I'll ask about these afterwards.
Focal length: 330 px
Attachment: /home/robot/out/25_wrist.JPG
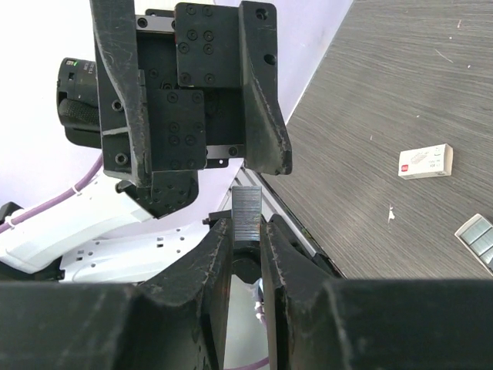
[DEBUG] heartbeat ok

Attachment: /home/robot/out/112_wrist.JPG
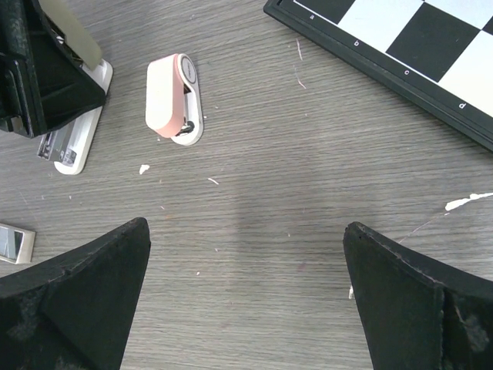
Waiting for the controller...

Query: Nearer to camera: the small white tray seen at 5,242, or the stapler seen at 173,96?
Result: It looks like the stapler is nearer.
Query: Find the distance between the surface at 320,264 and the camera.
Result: Around 22.0 cm.
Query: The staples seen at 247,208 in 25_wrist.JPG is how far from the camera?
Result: I'd estimate 14.2 cm.
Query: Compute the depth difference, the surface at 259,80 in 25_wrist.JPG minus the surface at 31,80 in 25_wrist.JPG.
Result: Approximately -38.6 cm.
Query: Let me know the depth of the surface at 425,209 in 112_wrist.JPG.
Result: About 20.1 cm from the camera.
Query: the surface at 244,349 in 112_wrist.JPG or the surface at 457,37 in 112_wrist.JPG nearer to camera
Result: The nearer one is the surface at 457,37 in 112_wrist.JPG.
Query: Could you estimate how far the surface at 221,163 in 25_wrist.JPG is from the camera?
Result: 22.4 cm, roughly.
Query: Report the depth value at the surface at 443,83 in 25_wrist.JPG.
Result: It's about 38.9 cm away.
